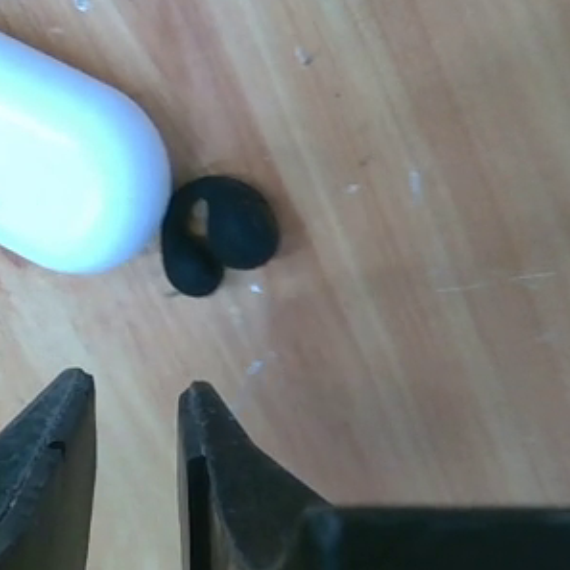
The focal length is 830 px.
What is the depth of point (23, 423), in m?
0.120
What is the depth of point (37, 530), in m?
0.092
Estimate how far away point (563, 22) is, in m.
0.141
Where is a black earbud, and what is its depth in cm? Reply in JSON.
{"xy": [217, 231], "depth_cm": 16.4}
